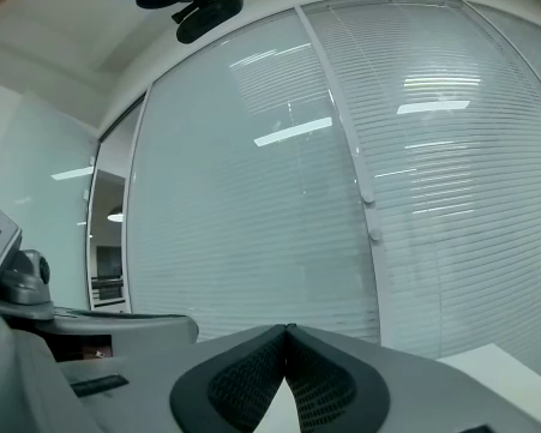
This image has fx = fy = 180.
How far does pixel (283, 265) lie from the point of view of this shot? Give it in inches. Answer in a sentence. Pixel (283, 265) sits 19.1 inches from the camera.
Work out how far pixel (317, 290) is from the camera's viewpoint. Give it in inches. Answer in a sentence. The z-distance from the camera to pixel (317, 290) is 17.2 inches.
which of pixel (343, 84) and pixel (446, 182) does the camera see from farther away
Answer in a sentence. Between pixel (343, 84) and pixel (446, 182), the more distant from the lens is pixel (343, 84).
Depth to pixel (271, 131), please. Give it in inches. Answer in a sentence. The z-distance from the camera to pixel (271, 131) is 22.5 inches.
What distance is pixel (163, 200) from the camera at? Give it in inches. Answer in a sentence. In this image, the depth of pixel (163, 200) is roughly 28.7 inches.
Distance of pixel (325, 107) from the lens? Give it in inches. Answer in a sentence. The depth at pixel (325, 107) is 20.1 inches.
